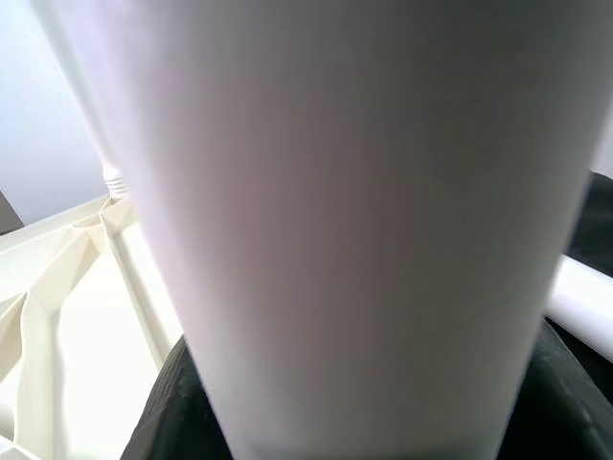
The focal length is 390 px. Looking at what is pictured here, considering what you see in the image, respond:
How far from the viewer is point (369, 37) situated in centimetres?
3.7

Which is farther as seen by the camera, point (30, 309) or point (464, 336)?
point (30, 309)

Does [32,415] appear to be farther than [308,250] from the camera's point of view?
Yes

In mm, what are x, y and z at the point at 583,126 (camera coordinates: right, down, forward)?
(33, -12, 45)

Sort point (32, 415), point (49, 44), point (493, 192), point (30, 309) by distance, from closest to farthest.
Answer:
point (493, 192), point (32, 415), point (30, 309), point (49, 44)

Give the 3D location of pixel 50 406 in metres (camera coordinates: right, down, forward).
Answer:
(-0.138, 0.097, 0.207)

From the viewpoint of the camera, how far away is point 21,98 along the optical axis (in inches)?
17.41

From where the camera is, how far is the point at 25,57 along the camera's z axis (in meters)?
0.423

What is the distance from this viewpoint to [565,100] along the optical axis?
1.66 inches

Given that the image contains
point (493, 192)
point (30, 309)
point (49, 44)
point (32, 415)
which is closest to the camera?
point (493, 192)

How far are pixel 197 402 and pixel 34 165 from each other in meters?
0.533

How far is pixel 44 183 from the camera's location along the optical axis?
1.598ft

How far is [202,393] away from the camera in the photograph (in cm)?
6.4

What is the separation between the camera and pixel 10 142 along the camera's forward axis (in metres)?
0.463

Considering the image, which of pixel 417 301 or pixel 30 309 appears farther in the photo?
pixel 30 309

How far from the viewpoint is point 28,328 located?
10.69 inches

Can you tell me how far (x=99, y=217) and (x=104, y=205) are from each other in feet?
0.054

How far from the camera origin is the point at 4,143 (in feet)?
1.521

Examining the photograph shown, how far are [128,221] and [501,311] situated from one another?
38.8 cm

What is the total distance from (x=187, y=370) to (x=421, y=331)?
4.0 cm

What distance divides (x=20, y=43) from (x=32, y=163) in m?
0.137

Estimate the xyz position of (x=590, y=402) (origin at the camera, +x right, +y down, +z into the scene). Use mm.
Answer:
(43, 27, 58)
